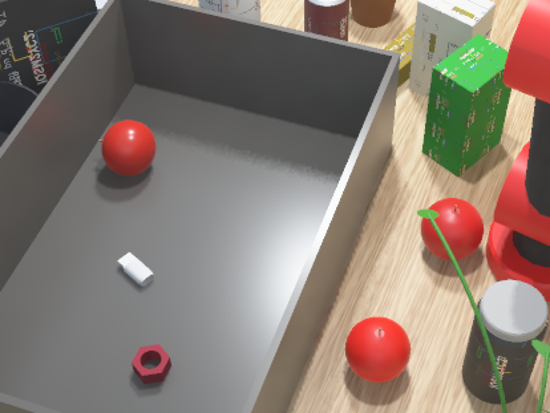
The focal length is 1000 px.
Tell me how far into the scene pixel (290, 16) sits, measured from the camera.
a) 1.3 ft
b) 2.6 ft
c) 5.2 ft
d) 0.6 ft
c
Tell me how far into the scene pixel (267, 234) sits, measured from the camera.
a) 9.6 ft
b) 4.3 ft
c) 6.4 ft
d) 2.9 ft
b
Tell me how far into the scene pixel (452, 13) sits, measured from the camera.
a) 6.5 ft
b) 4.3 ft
b
